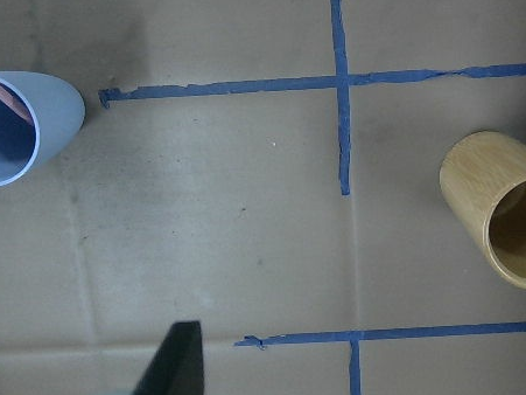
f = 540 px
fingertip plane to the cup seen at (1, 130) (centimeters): 26.9
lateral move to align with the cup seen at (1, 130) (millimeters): left by 267
